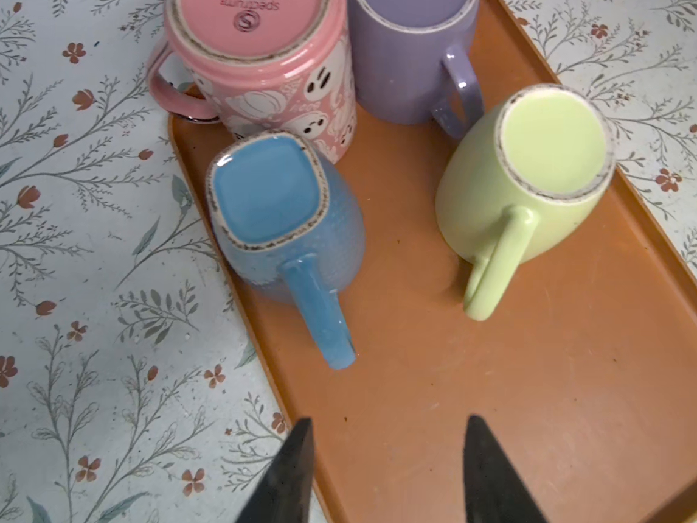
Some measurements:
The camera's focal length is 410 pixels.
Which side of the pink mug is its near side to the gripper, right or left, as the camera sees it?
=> right
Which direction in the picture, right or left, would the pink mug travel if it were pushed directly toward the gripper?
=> right
